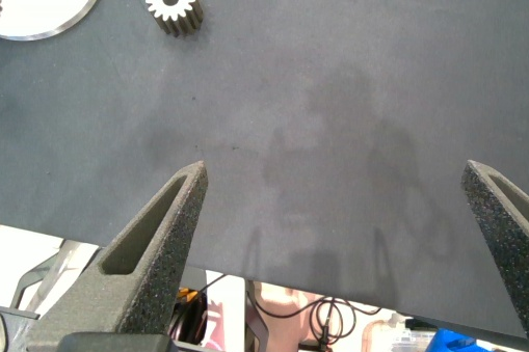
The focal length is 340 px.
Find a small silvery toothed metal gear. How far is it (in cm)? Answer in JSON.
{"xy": [180, 20], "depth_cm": 29.2}
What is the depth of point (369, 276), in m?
0.277
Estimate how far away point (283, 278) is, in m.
0.277
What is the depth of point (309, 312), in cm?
101.4
